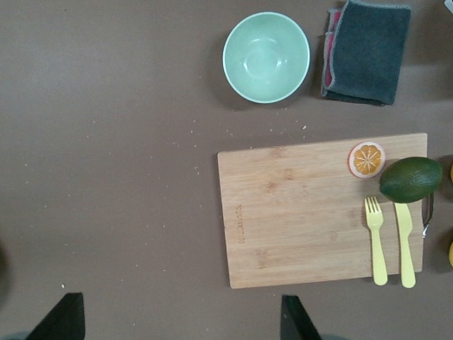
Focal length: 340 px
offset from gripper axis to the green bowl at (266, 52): Right 10.1cm, then up 21.1cm.
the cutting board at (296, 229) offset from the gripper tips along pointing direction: 38.2cm.
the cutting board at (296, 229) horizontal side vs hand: Right.
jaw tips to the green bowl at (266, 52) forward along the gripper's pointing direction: 35.5cm.
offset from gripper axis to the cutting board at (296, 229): Right 16.1cm, then down 6.5cm.
